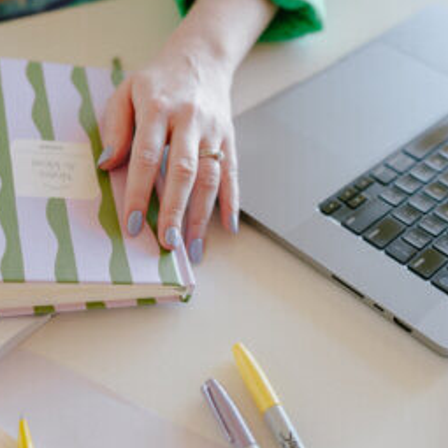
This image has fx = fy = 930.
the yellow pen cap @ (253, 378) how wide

0.011m.

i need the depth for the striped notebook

0.554m.

